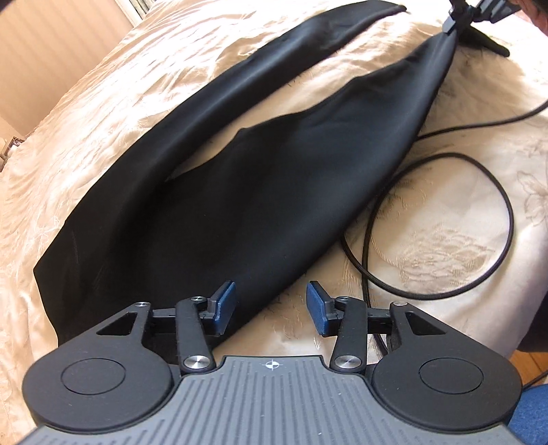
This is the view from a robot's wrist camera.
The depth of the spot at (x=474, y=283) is 129 millimetres.
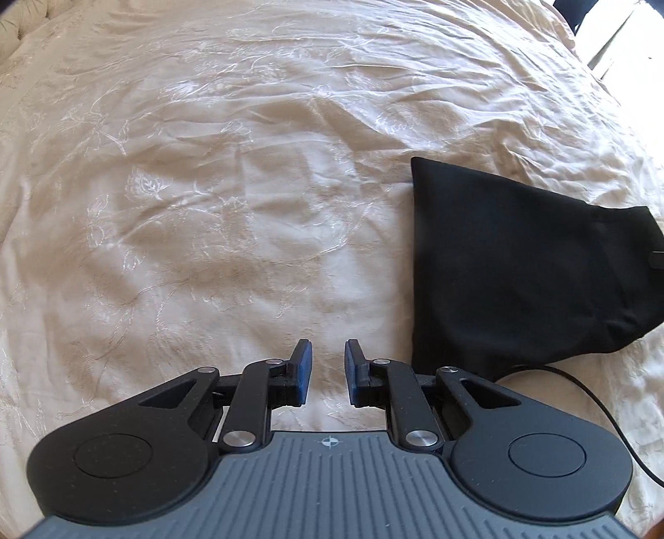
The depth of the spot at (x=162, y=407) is 76 millimetres.
